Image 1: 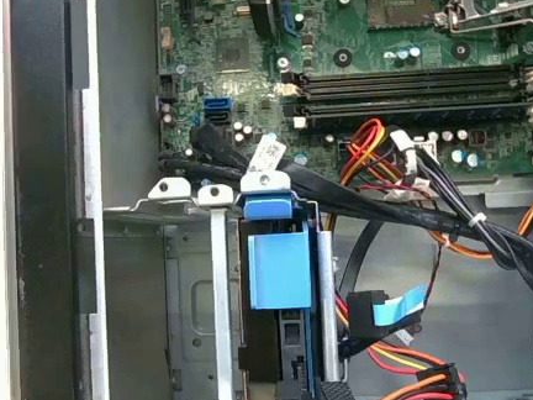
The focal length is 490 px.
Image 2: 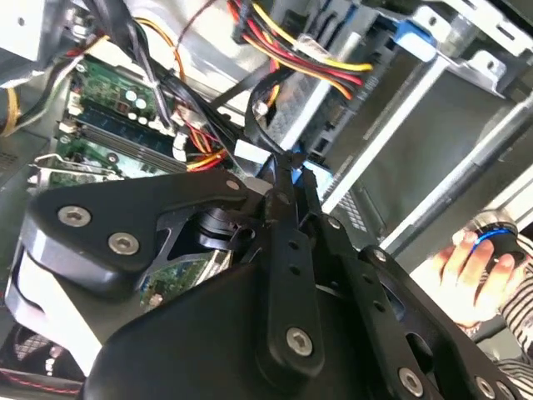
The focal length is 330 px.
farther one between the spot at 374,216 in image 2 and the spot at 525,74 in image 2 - The spot at 374,216 in image 2.
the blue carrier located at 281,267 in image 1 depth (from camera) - 17 centimetres.
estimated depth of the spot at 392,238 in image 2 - 19 centimetres.
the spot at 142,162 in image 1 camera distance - 27 centimetres.
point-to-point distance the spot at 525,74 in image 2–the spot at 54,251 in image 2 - 18 centimetres.
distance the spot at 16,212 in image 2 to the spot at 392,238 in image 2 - 32 centimetres.
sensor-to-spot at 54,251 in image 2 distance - 6 centimetres.
